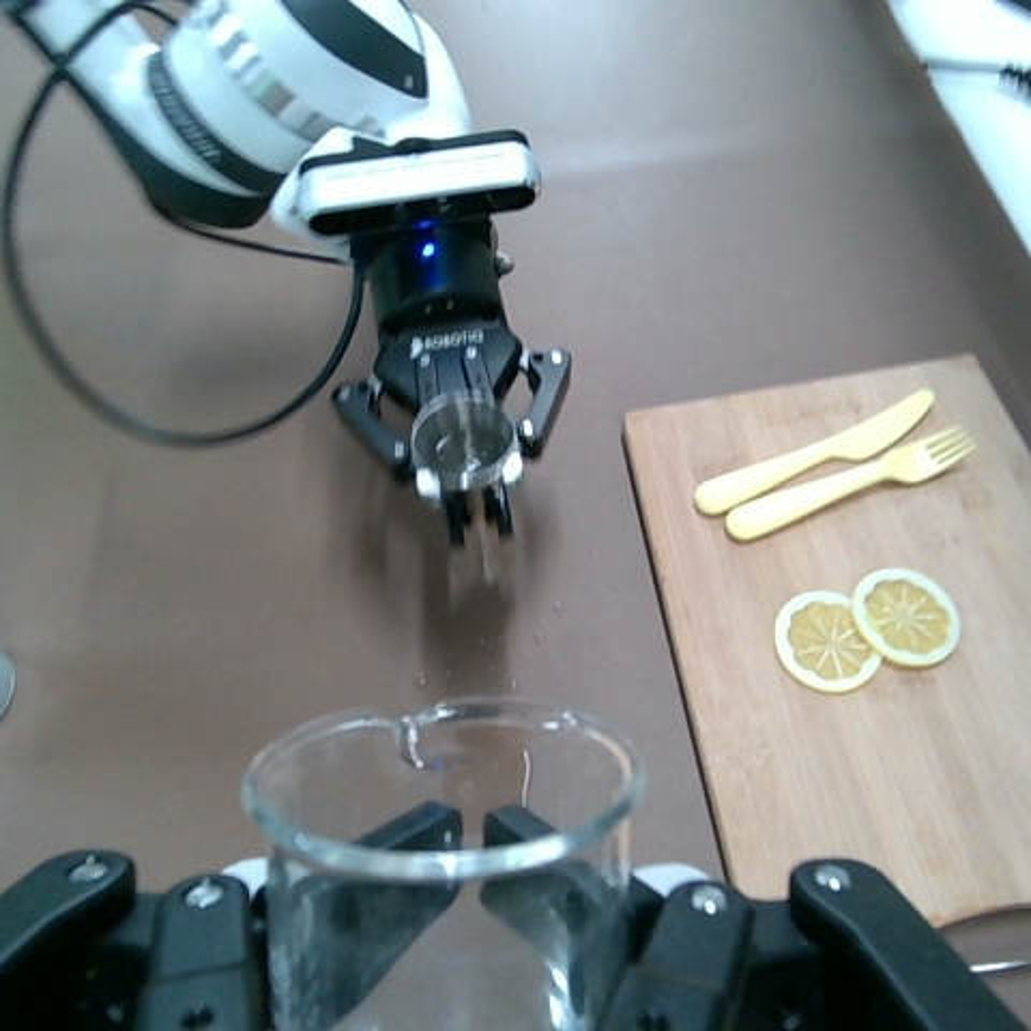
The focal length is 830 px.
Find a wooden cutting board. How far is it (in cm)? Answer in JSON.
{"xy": [1027, 772], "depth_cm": 41.0}
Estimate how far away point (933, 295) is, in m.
0.602
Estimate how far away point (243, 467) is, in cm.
59.0
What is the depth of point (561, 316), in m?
0.632
